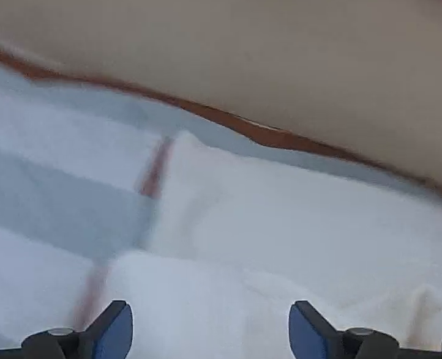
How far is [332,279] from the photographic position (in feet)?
1.077

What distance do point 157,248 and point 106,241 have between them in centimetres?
3.7

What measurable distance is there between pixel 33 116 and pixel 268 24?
0.223 metres

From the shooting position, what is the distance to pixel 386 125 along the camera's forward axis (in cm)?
37.7

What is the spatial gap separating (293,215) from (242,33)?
0.503 ft

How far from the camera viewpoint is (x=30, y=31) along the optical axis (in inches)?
15.57

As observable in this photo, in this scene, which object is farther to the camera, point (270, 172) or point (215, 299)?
point (270, 172)

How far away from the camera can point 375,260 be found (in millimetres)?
345

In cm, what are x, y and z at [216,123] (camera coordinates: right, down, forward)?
(-0.4, -5.1, 42.0)

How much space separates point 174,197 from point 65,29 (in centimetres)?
18.9

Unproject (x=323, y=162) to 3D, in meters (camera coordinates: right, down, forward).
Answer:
(0.093, -0.016, 0.408)

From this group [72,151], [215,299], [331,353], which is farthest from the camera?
[72,151]

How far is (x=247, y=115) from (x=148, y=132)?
3.53 inches

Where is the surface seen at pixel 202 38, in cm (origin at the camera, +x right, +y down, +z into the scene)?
(-1.4, -11.8, 36.9)

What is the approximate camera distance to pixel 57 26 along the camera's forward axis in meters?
0.386

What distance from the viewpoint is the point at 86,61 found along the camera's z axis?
0.407 meters

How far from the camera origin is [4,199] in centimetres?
32.5

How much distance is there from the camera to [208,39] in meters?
0.368

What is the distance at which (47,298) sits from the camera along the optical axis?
10.86 inches

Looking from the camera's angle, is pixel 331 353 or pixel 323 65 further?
pixel 323 65

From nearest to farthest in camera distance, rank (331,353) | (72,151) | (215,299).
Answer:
1. (331,353)
2. (215,299)
3. (72,151)

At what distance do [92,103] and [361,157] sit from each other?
0.254m

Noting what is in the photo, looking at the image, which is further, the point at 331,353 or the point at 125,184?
the point at 125,184
